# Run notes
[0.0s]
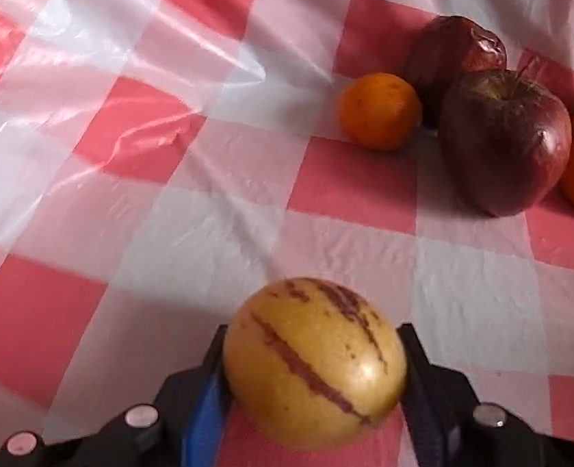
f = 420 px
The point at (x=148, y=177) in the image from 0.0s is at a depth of 19.0 centimeters.
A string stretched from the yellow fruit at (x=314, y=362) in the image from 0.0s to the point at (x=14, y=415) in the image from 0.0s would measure 11.1 centimeters.
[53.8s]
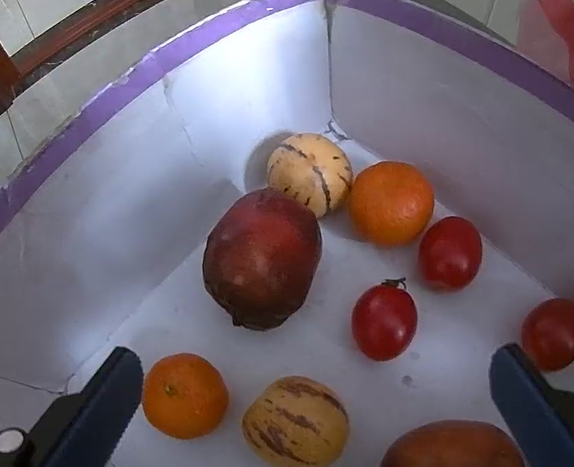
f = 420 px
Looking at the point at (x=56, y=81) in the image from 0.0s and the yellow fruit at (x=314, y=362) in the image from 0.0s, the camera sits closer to the yellow fruit at (x=314, y=362) in the image from 0.0s.
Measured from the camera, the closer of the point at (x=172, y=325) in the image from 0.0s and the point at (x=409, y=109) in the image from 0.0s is the point at (x=172, y=325) in the image from 0.0s.
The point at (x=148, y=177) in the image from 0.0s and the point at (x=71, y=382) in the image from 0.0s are 10.1 centimeters apart.
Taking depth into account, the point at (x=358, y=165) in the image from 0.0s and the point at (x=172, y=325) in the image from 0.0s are 11.6 centimeters apart.
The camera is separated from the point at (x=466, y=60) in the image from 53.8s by 16.3 centimeters.
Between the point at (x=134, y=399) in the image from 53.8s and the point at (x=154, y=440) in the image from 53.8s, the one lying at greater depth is the point at (x=154, y=440) in the image from 53.8s.
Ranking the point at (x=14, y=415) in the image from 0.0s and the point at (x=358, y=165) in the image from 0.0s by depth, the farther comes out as the point at (x=358, y=165) in the image from 0.0s.
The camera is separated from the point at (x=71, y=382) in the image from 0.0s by 12.4 centimeters.
